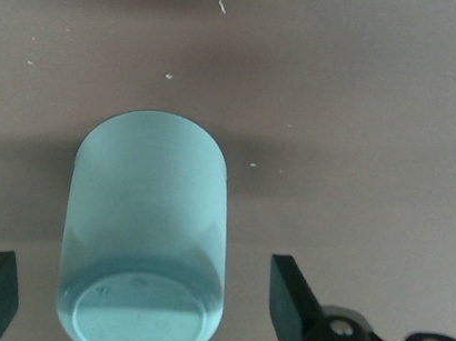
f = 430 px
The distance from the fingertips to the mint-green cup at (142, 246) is 3.6 centimeters.
